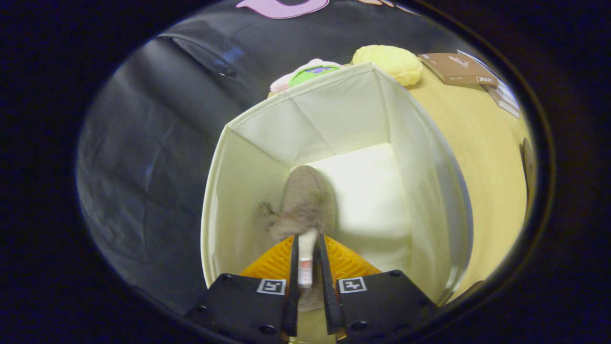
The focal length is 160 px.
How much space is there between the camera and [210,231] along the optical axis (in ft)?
0.398

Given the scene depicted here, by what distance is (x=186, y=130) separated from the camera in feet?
1.375

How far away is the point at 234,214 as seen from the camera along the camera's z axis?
15.2 centimetres

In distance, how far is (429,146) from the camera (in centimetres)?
7.7

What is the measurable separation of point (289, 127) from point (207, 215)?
0.484 feet

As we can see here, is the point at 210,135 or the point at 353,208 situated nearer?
the point at 353,208

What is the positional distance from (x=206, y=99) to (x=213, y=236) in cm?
61.0

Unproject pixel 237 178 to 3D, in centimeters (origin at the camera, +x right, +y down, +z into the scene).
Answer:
(-8.3, 0.1, 17.0)

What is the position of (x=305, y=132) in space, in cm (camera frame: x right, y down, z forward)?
(-0.4, -6.7, 19.5)

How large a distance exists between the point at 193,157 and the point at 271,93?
0.401 meters

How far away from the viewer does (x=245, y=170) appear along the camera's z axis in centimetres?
18.4

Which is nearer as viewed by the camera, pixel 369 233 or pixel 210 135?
pixel 369 233

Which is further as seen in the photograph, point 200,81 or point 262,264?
point 200,81

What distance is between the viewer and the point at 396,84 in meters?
0.088

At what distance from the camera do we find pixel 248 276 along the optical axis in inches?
2.75

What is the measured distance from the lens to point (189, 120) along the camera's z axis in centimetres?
42.4

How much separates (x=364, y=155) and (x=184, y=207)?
1.901 ft
